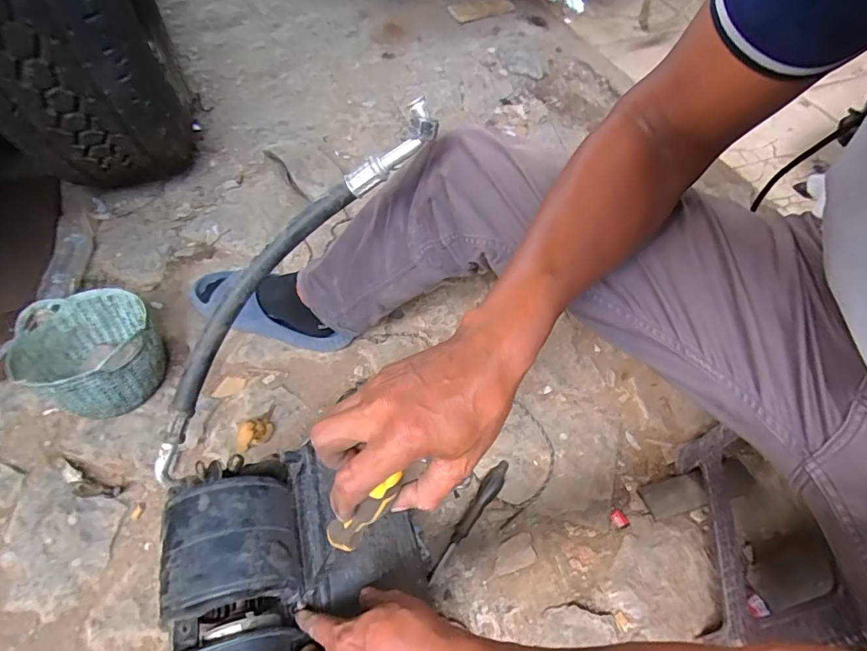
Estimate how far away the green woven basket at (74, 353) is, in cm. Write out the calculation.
Edges: (3, 357), (166, 357)
True span ~ 25.5 cm
Span in pixels = 166 - 3 = 163 px
Focal length ~ 500 px
Depth = focal length * true span / span in pixels = 500 * 25.5 / 163 = 78.2 cm
